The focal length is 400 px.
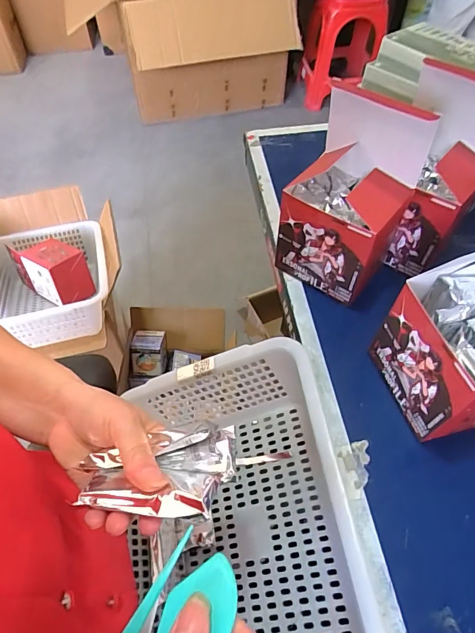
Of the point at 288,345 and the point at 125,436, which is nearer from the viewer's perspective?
the point at 125,436

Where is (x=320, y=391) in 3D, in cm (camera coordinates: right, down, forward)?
(8.4, 7.6, 40.6)

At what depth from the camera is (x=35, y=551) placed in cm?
23.6

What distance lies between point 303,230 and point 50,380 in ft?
0.933

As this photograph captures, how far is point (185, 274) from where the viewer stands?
1.561m

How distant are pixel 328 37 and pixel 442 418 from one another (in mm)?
2319

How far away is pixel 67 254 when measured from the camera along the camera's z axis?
843 millimetres

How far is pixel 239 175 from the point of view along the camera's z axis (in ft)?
6.022

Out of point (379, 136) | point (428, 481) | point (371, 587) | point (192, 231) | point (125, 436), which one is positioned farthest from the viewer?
point (192, 231)

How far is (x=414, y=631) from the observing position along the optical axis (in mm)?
291

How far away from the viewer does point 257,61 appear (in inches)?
76.80

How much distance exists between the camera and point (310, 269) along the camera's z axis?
0.466 m

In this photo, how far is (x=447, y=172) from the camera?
431mm

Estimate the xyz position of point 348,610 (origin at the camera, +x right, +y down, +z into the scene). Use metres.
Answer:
(0.107, 0.285, 0.381)

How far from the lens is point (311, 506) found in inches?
17.21

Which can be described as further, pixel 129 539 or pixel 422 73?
pixel 422 73

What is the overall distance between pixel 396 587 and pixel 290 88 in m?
2.719

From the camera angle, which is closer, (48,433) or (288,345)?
(48,433)

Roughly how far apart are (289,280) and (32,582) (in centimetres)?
38.2

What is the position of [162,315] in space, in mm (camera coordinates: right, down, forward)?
(-203, 0, 1088)

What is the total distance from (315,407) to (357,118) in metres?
0.278

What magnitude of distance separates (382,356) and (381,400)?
4.3cm

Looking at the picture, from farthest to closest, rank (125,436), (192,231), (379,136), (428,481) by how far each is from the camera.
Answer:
1. (192,231)
2. (379,136)
3. (428,481)
4. (125,436)
